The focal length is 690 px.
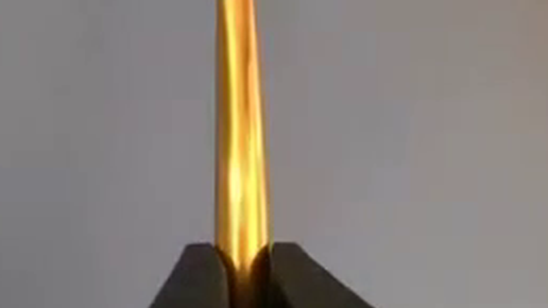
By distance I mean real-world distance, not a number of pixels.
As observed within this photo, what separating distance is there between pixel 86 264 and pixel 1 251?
0.063 feet

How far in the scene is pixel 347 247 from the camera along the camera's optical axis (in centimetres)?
19.0

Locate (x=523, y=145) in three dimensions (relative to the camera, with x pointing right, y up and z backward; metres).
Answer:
(0.078, 0.003, -0.233)

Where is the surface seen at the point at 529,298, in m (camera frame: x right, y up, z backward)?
(0.079, -0.046, -0.230)

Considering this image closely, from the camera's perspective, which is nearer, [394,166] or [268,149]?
[268,149]

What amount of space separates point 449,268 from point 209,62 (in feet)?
0.316

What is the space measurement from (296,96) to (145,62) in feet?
0.142

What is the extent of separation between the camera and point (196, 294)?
0.086 m

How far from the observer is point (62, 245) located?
0.146m

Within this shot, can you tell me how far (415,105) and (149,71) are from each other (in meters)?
0.084

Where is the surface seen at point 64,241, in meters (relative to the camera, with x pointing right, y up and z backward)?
(-0.046, -0.019, -0.146)

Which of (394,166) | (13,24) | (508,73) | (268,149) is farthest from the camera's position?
(508,73)

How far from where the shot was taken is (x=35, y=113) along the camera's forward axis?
0.144 meters

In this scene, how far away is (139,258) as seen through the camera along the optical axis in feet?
0.510

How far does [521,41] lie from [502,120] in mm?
28

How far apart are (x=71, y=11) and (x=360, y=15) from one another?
0.275 ft

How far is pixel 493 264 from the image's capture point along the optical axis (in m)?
0.222

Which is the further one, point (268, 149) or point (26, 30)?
point (268, 149)

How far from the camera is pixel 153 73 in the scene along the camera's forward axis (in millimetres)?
162

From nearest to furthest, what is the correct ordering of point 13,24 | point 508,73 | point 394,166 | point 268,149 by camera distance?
point 13,24
point 268,149
point 394,166
point 508,73

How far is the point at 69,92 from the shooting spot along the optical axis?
14.9cm

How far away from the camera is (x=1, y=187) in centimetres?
13.9
